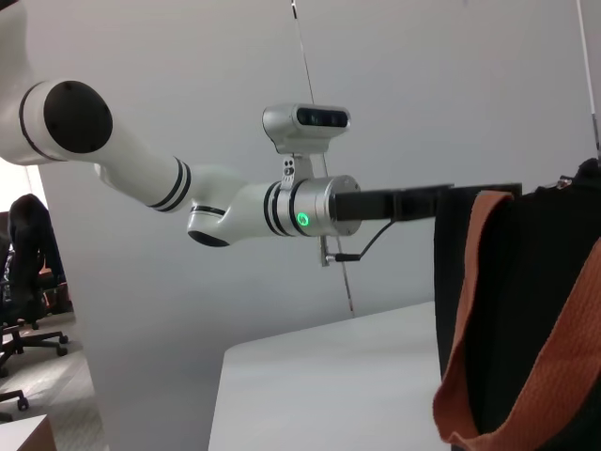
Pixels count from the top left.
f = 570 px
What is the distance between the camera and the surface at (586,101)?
Its depth is about 35.1 inches.
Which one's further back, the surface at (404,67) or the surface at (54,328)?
I'd go with the surface at (54,328).
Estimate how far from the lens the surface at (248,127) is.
Roughly 32.9 inches.
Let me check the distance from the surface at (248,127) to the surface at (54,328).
Around 153.1 inches.
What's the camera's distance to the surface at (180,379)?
The depth is 34.0 inches.
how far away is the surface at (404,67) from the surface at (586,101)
About 11.6 inches.
